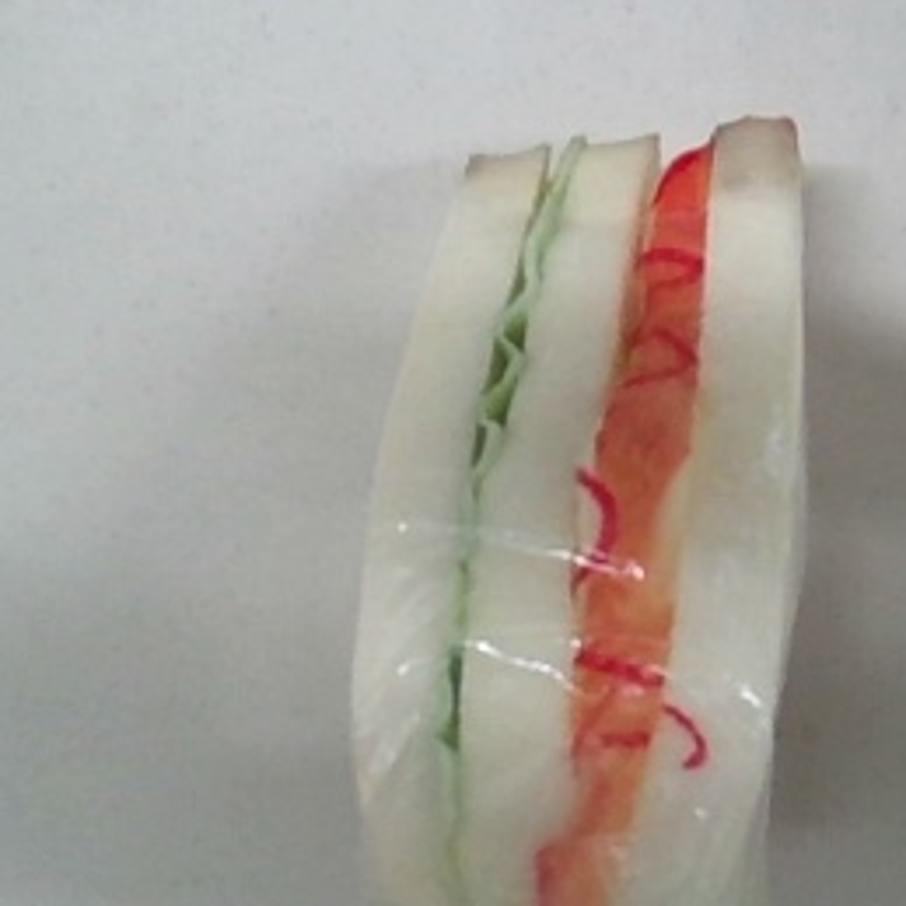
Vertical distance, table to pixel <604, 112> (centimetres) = 0
